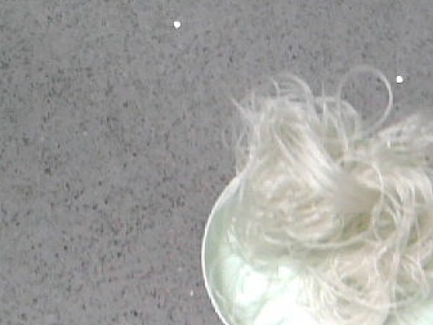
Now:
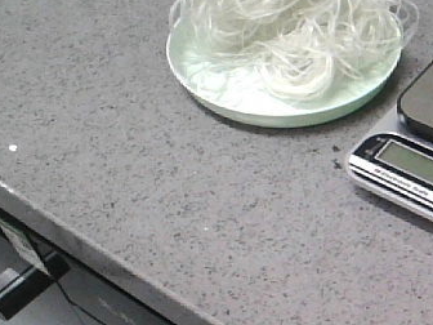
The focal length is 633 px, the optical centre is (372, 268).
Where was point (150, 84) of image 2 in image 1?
[180, 279]
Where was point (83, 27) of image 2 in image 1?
[109, 176]
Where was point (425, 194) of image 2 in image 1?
out of view
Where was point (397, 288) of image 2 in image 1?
out of view
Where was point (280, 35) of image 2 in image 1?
[332, 257]
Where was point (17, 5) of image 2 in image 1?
[35, 129]
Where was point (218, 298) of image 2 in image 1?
out of view
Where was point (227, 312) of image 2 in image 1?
out of view
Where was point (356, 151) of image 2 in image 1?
out of view
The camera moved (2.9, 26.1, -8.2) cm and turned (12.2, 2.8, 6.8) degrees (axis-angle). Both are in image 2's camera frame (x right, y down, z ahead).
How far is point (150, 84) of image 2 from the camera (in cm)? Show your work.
Same point in image 1: (180, 279)
Lens distortion: small
Corrected for the turn = (180, 279) rotated by (-12.2, -2.8, -6.8) degrees = (150, 444)
Shift in y = 444 - 84 = 360 px
Pixels from centre = 444 - 268 = 176 px
Depth = (focal length * move down - pixels from centre * move ahead) / shift = (633 * 26.1 - 176 * (-8.2)) / 360 = (16521.3 - (-1443.2)) / 360 = 17964.5 / 360 = 49.9 cm
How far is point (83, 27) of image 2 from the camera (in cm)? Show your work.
Same point in image 1: (109, 176)
Lens distortion: small
Corrected for the turn = (109, 176) rotated by (-12.2, -2.8, -6.8) degrees = (72, 345)
Shift in y = 345 - 27 = 318 px
Pixels from centre = 345 - 268 = 77 px
Depth = (focal length * move down - pixels from centre * move ahead) / shift = (633 * 26.1 - 77 * (-8.2)) / 318 = (16521.3 - (-631.4)) / 318 = 17152.7 / 318 = 53.9 cm
